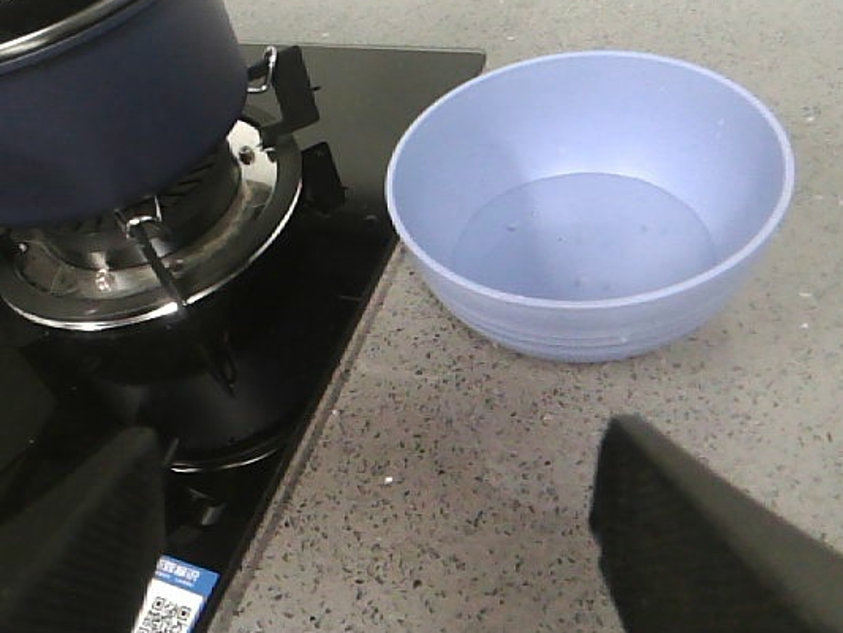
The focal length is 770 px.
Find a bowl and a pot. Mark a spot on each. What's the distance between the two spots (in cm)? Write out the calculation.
Bowl: at (585, 200), depth ≈ 36.7 cm
Pot: at (60, 70), depth ≈ 29.4 cm
Offset across the image ≈ 22.1 cm
Depth offset = 36.7 - 29.4 = 7.3 cm
Distance = sqrt(offset across the image^2 + depth offset^2) = sqrt(22.1^2 + 7.3^2) = 23.3 cm
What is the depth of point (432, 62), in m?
0.492
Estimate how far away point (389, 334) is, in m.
0.351
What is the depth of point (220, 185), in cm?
40.1
